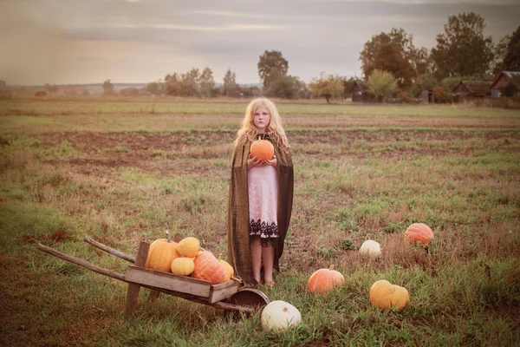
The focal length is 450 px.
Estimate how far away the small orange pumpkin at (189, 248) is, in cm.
418.8
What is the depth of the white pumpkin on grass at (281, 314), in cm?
385.9
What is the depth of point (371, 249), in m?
6.090
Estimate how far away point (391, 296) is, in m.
4.309
